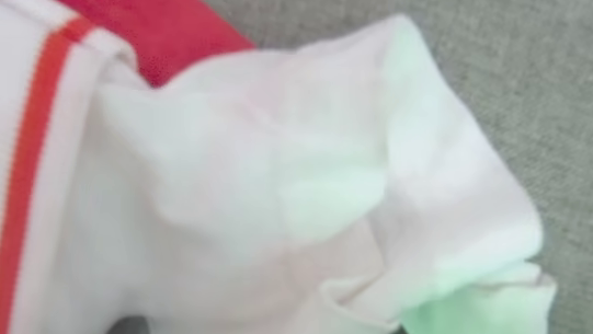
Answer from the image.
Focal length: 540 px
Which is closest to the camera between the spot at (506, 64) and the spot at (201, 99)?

the spot at (201, 99)

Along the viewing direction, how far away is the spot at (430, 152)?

9.5 centimetres

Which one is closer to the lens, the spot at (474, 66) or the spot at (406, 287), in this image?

the spot at (406, 287)

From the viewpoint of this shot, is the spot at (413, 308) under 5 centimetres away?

no

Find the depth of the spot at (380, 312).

9.0 centimetres

